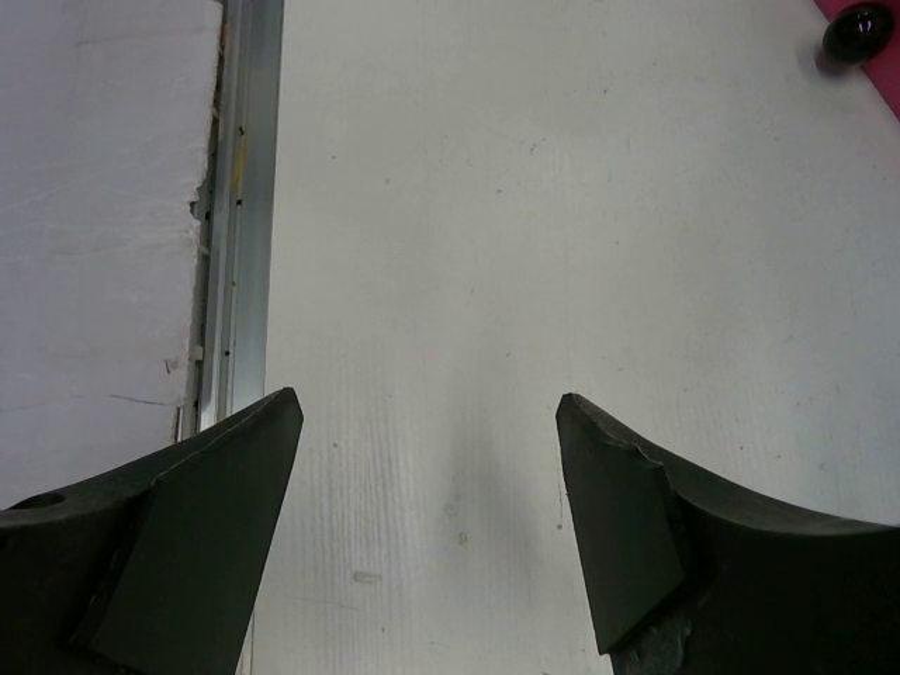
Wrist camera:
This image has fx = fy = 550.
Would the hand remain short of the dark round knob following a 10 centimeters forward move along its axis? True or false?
true

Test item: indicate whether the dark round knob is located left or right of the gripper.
right

